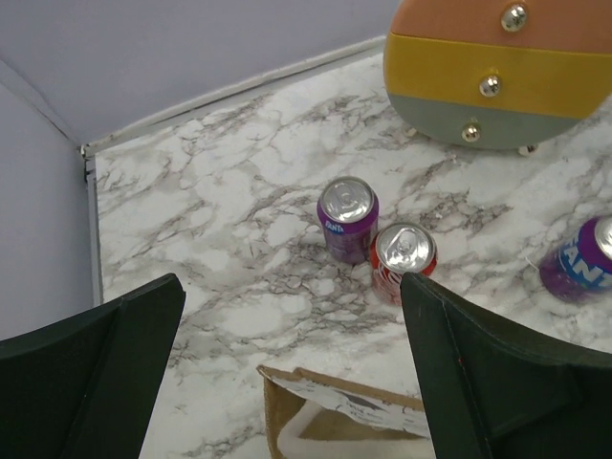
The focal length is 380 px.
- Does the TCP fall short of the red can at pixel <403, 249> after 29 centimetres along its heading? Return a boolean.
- False
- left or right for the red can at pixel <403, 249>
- For the red can at pixel <403, 249>, it's right.
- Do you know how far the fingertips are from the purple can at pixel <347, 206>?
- 23.7 centimetres, roughly.
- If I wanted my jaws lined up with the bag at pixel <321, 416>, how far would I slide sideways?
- Maybe 1.6 centimetres to the right.
